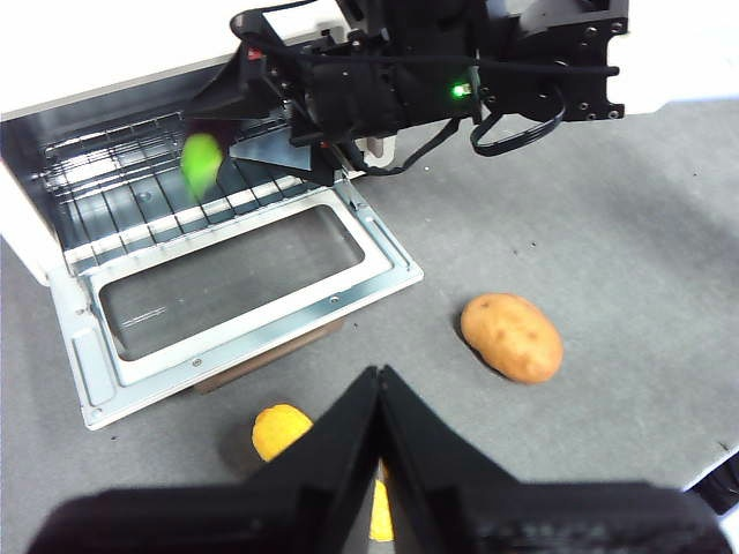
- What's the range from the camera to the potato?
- 0.432 m
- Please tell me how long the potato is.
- 0.092 m
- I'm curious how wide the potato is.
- 0.062 m
